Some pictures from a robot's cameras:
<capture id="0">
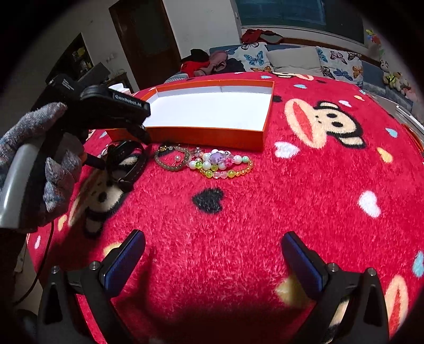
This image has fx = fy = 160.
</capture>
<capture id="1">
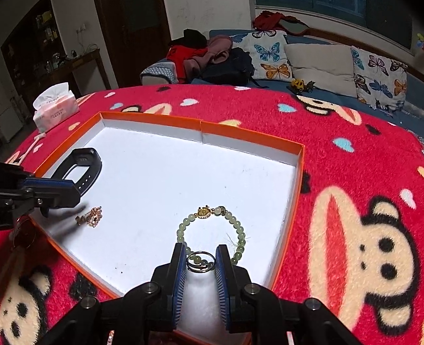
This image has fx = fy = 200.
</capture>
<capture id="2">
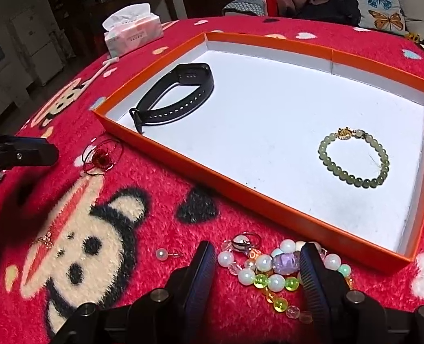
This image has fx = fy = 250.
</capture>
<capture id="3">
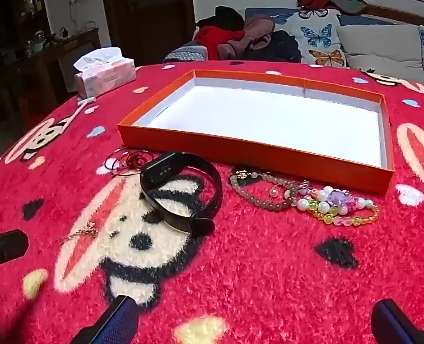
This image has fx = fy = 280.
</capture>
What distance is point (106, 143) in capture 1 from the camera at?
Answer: 0.27 m
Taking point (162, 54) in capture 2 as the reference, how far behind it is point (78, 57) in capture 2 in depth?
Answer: 3.29 m
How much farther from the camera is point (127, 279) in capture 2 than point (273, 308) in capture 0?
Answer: 0.07 m
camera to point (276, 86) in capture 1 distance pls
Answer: 1.25 m
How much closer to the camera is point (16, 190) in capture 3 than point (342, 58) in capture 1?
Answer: 0.84 m
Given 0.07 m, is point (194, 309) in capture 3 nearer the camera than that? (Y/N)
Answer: N
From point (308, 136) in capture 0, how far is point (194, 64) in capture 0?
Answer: 1.51 m
